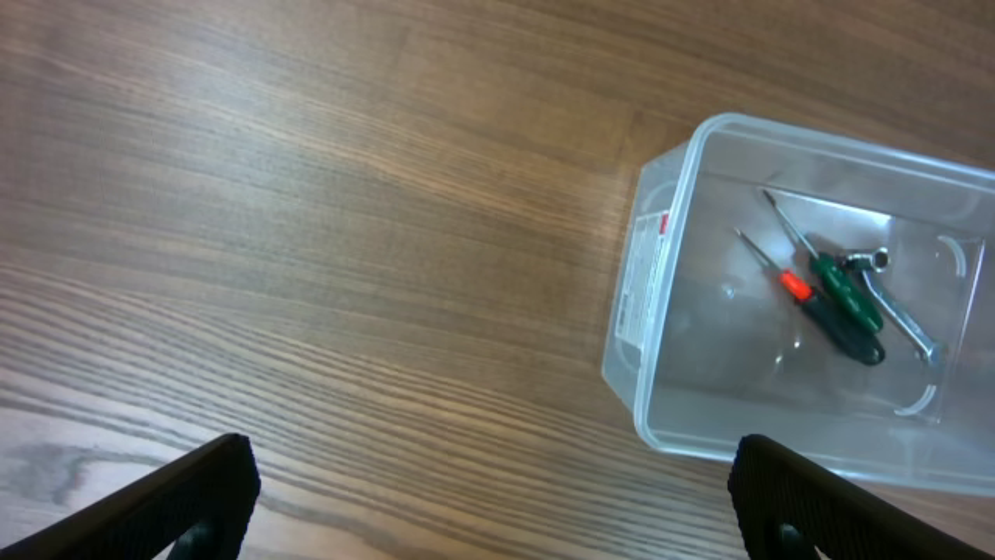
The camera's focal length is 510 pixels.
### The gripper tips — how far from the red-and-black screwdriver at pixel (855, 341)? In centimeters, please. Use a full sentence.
Measured from the fingertips, the red-and-black screwdriver at pixel (855, 341) is 39.2 centimeters away.

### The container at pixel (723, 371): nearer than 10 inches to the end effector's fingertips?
No.

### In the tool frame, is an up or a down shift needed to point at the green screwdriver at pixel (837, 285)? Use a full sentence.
To aim directly at the green screwdriver at pixel (837, 285), the end effector must shift, in its own frame, down.

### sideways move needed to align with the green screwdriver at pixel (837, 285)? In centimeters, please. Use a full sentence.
For the fingers to line up with the green screwdriver at pixel (837, 285), the hand should shift 25.0 centimeters right.

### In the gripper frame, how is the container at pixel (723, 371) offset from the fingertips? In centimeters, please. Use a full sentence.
The hand-frame displacement from the fingertips to the container at pixel (723, 371) is 16.9 centimeters right, 15.5 centimeters down and 24.0 centimeters forward.

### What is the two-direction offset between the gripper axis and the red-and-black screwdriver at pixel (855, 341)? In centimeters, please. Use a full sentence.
Aligning the claw with the red-and-black screwdriver at pixel (855, 341) in the tool frame takes 26.9 centimeters right and 13.5 centimeters down.

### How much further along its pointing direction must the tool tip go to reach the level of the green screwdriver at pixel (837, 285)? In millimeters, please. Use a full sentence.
The gripper's remaining advance to be level with the green screwdriver at pixel (837, 285) is 262 millimeters.

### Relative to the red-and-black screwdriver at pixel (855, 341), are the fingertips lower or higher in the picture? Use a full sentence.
In the picture, the fingertips appear lower than the red-and-black screwdriver at pixel (855, 341).

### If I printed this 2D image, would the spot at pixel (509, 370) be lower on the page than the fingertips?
No.

